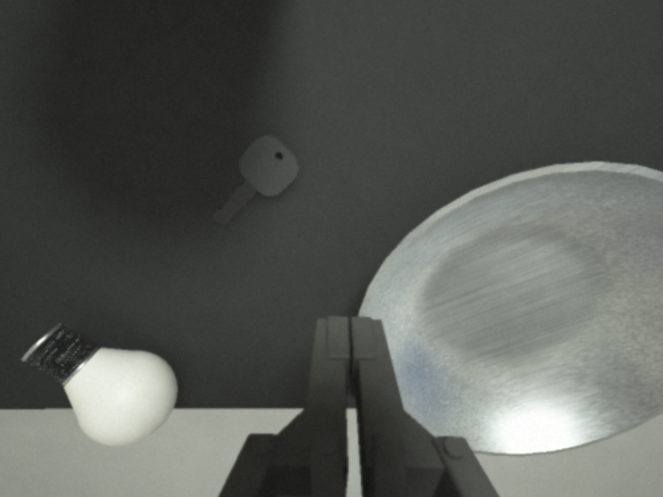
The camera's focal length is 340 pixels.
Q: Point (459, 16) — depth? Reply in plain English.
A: 136 mm.
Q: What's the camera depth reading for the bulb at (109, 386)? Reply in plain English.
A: 186 mm from the camera.
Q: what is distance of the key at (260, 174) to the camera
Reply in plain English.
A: 166 mm, roughly.
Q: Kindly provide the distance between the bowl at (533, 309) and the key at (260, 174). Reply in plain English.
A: Roughly 164 mm.
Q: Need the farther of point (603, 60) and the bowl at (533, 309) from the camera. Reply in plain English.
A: It's the bowl at (533, 309).
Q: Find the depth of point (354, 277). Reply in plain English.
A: The depth is 192 mm.
